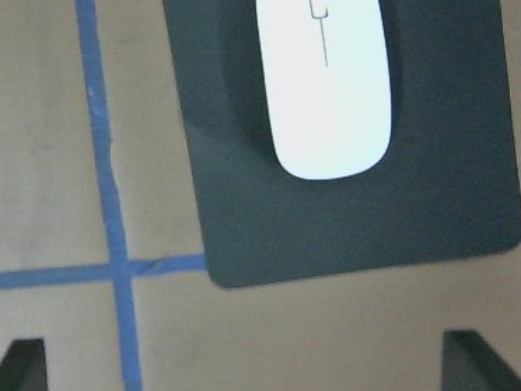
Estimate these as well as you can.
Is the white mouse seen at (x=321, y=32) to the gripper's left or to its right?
Right.

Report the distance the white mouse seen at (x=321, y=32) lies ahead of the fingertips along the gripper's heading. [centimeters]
15.1 centimeters.

